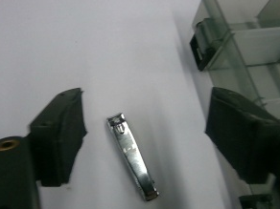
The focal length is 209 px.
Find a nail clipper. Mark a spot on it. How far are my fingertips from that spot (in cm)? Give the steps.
Where the fingertips would meet: pixel (147, 122), depth ≈ 11.2 cm
Nail clipper: pixel (132, 155), depth ≈ 12.8 cm
Forward = object depth - fingertip depth = 12.8 - 11.2 = 1.6 cm
Right of the fingertips ≈ -0.8 cm
Down from the fingertips ≈ 2.2 cm
Distance = √(forward² + right² + down²) = √(1.6² + (-0.8)² + 2.2²) = 2.8 cm
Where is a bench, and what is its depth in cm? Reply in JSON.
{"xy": [120, 53], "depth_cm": 16.7}
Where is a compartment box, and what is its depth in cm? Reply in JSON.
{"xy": [273, 53], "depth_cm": 15.7}
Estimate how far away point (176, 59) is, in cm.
16.8
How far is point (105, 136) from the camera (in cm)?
13.9
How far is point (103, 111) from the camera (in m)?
0.147
